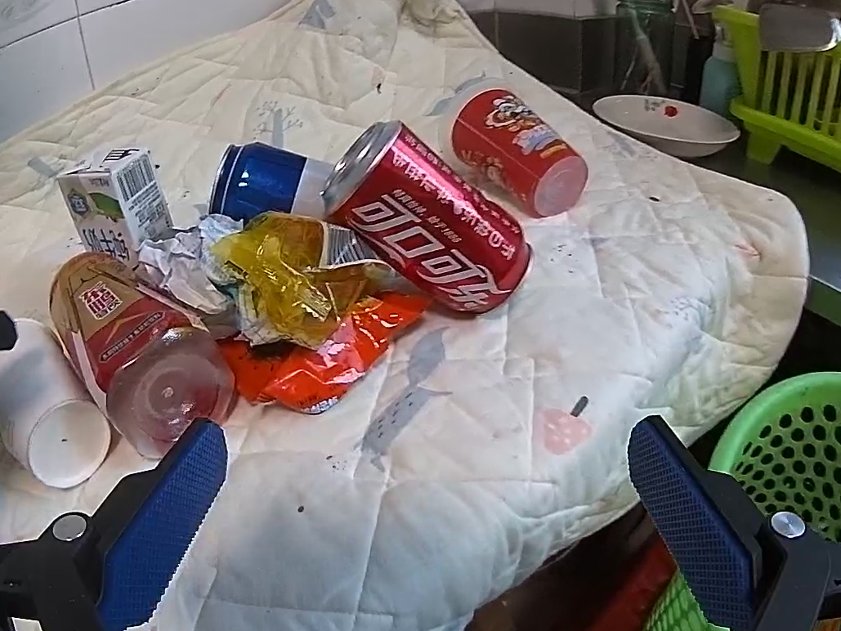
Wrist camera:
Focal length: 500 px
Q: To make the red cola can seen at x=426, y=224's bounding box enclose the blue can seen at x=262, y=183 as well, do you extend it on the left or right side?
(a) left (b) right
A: a
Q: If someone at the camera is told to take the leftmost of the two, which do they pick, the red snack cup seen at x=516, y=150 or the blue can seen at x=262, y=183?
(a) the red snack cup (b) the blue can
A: b
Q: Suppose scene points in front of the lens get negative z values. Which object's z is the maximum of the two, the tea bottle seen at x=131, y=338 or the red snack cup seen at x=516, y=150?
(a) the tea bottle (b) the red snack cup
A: a
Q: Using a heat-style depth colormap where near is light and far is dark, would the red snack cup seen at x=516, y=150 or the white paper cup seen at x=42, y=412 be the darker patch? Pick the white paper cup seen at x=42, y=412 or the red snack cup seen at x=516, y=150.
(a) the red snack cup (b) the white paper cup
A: a
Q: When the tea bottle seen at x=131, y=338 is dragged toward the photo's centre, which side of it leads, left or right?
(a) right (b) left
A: a
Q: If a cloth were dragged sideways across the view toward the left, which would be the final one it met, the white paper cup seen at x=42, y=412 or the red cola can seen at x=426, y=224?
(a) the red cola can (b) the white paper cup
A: b
